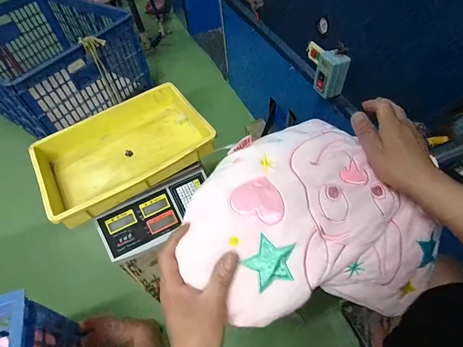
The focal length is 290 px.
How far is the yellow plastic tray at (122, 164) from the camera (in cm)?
67.0
